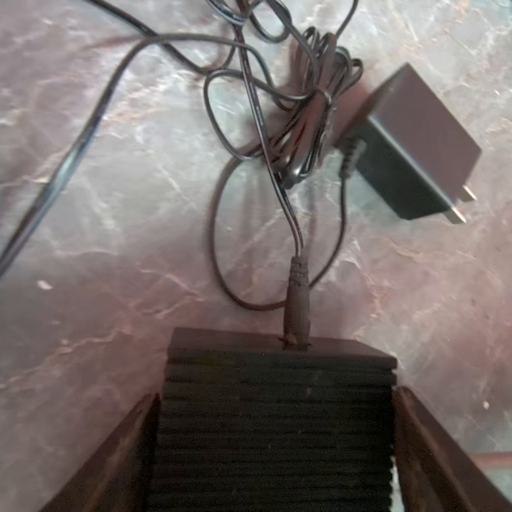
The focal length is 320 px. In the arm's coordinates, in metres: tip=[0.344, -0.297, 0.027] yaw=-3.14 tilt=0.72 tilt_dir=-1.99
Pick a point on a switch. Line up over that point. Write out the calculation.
Switch: at (279, 412)
Spot straight below the gripper: (270, 412)
Gap right in the picture ≈ -0.004 m
Gap up in the picture ≈ 0.006 m
Picture right, in the arm's axes = (cos(yaw), sin(yaw)) = (cos(-3.14), sin(-3.14)) = (-1.000, -0.002)
Picture up, in the arm's axes = (-sin(yaw), cos(yaw)) = (0.002, -1.000)
Move = gap right × picture right + gap up × picture up = -0.004 × (-1.000, -0.002) + 0.006 × (0.002, -1.000) = (0.004, -0.006) m
New position = tip + move = (0.344, -0.297) + (0.004, -0.006) = (0.348, -0.303) m
Length of the move = √(0.004² + (-0.006)²) = 0.007 m
Already lined up (within 0.02 m)? 0.007 < 0.02, so yes
